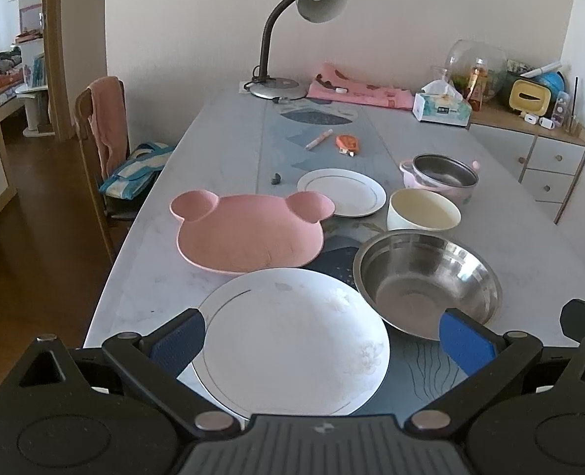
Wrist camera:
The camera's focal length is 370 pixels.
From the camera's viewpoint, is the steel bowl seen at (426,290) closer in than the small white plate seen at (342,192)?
Yes.

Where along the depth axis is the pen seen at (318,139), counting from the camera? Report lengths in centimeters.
81.4 cm.

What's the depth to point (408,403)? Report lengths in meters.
0.340 m.

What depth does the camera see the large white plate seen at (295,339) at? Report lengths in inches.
15.4 in.

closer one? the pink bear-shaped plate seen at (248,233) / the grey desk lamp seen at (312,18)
The pink bear-shaped plate.

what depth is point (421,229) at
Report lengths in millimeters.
484 mm.

